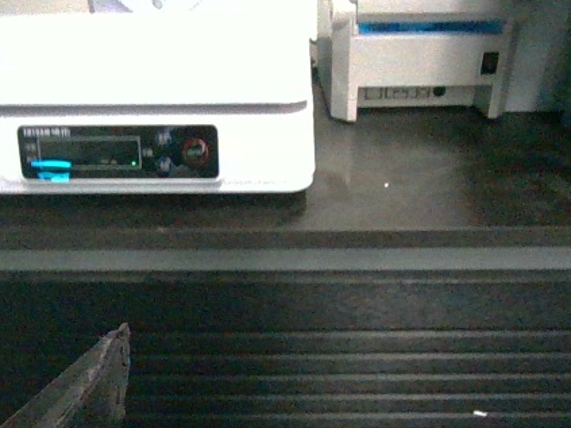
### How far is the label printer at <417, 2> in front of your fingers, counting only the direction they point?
43.6 centimeters

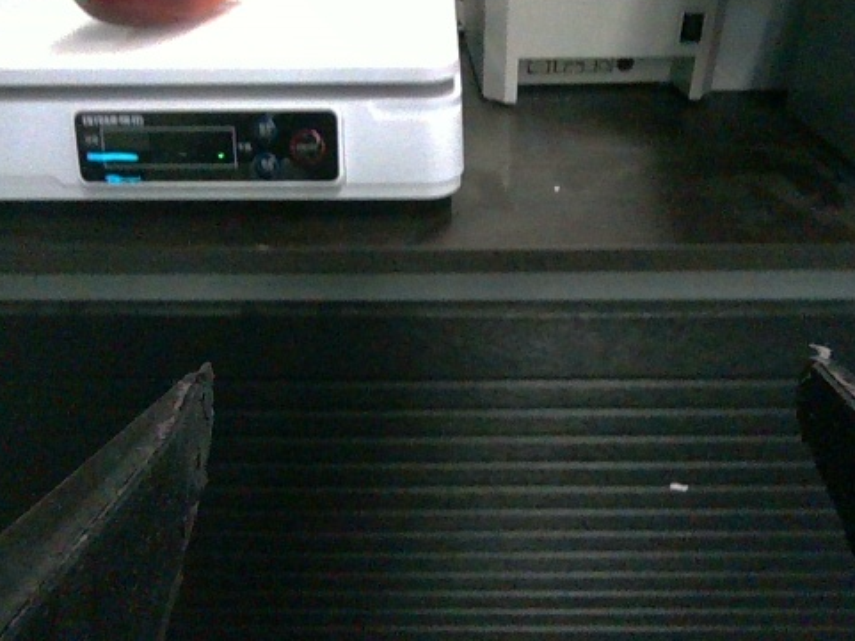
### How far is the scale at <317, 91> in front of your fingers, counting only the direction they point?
26.0 centimeters

